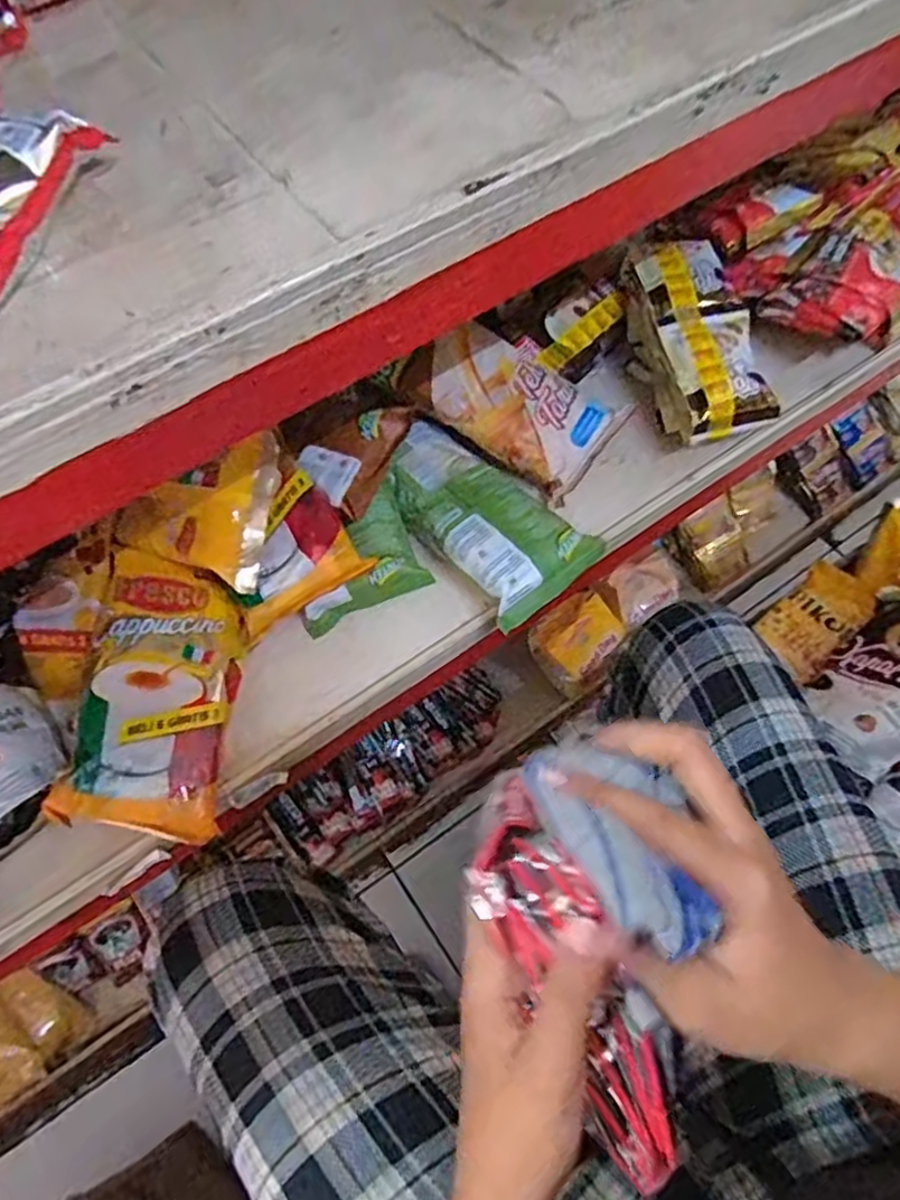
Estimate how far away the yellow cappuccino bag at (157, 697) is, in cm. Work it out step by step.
Opposite edges: (196, 572), (127, 828)
Real span ≈ 21.6 cm
Span in pixels = sqrt((196 - 127)^2 + (828 - 572)^2) = 265 px
Focal length ≈ 740 px
Distance = focal length * real span / span in pixels = 740 * 21.6 / 265 = 60.3 cm
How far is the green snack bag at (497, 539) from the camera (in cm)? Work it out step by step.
Opposite edges: (409, 429), (560, 595)
Real span ≈ 20.6 cm
Span in pixels = sqrt((560 - 409)^2 + (595 - 429)^2) = 224 px
Distance = focal length * real span / span in pixels = 740 * 20.6 / 224 = 68.1 cm
